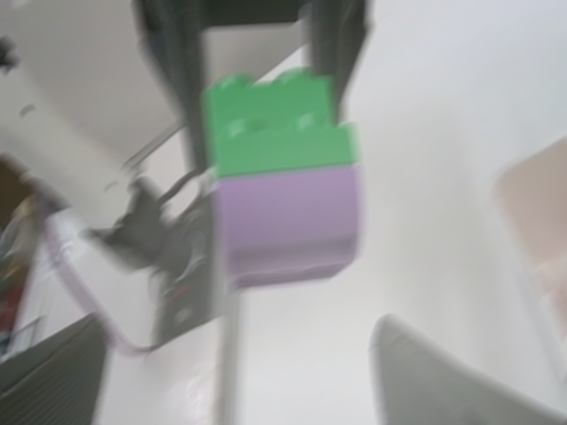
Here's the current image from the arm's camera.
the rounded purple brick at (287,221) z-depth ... 0.129 m
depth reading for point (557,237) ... 0.392 m
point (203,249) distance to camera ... 0.723 m
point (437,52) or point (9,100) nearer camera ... Point (9,100)
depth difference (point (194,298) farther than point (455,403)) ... 0.599 m
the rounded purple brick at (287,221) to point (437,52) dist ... 0.532 m
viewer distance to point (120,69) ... 0.915 m
